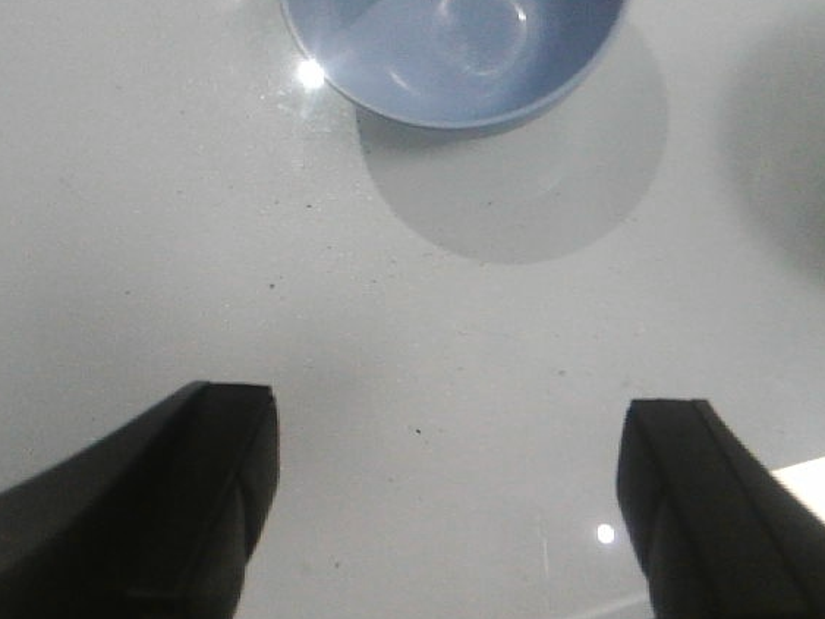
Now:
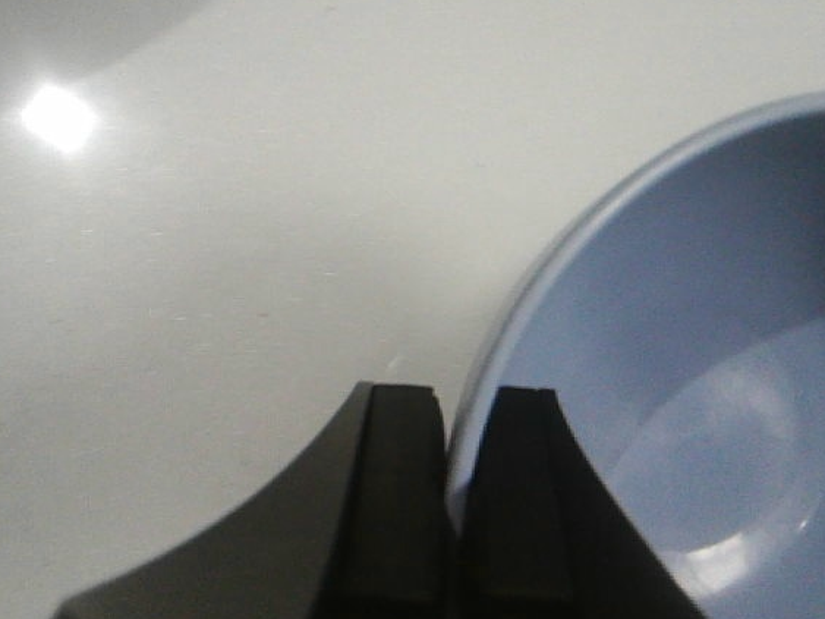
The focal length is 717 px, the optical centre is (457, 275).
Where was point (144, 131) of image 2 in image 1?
out of view
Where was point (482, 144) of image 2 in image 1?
out of view
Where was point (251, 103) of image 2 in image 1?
out of view
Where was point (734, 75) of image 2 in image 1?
out of view
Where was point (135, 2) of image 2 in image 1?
out of view
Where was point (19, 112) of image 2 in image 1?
out of view
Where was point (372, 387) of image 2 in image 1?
on the gripper
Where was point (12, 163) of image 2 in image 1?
out of view
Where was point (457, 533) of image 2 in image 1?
on the gripper
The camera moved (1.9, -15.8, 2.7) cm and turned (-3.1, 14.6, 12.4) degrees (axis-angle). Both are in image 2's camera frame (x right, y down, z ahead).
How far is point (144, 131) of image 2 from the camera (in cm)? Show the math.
In image 1: out of view, so can't triangulate
Depth by eye: about 28.8 cm
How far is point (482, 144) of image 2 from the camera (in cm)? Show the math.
In image 1: out of view, so can't triangulate
Depth by eye: about 30.9 cm
